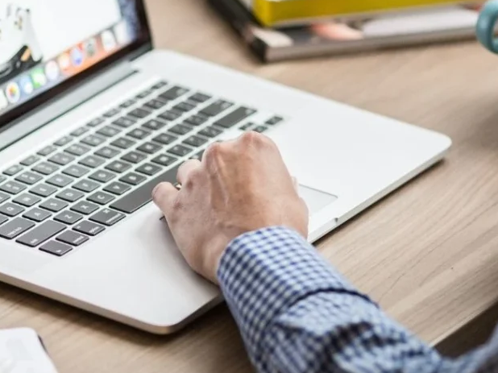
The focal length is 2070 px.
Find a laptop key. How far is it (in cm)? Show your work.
Position in the image: (143, 192)
Endpoints: (111, 209), (179, 162)
Span in the image = sqrt((179 - 111)^2 + (209 - 162)^2) = 83 px
Physical span ≈ 5.5 cm
Distance = focal length * physical span / span in the image = 2070 * 5.5 / 83 = 137.2 cm
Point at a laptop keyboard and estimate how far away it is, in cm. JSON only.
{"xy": [99, 170], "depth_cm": 143.0}
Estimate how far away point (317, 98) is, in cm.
152.8
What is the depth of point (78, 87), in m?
1.51
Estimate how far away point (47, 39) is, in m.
1.48
